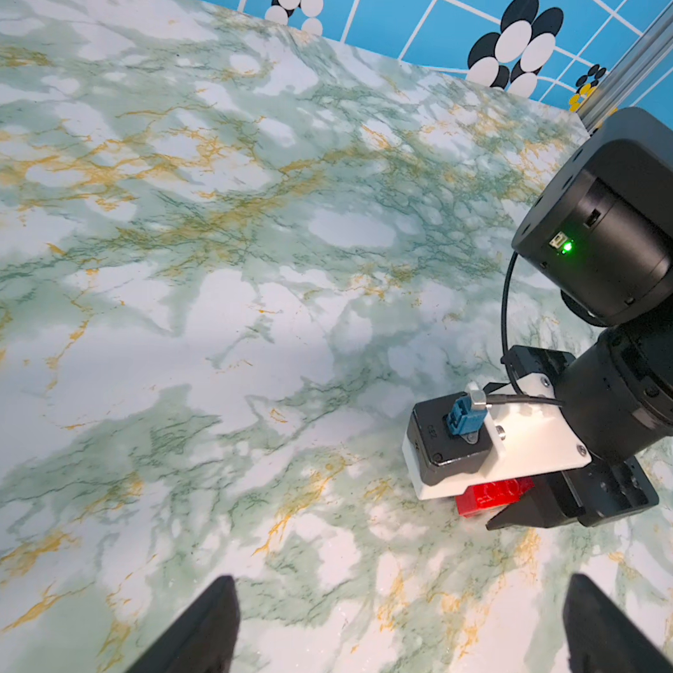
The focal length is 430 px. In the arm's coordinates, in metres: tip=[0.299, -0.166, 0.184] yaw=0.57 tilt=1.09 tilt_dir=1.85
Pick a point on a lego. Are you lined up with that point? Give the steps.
Lego: at (494, 495)
Going straight down, the gripper lands at: (235, 619)
Error right in the image ≈ 0.120 m
Error up in the image ≈ 0.058 m
Image right, in the arm's axes = (cos(yaw), sin(yaw)) = (cos(0.57), sin(0.57)) = (0.842, 0.540)
Image up, in the arm's axes = (-sin(yaw), cos(yaw)) = (-0.540, 0.842)
Move = error right * image right + error up * image up = 0.120 * (0.842, 0.540) + 0.058 * (-0.540, 0.842) = (0.070, 0.114) m
Target = tip + move = (0.299, -0.166) + (0.070, 0.114) = (0.369, -0.052) m
Distance to move = sqrt(0.070^2 + 0.114^2) = 0.134 m
Lined up (within 0.02 m)? 0.134 >= 0.02, so no
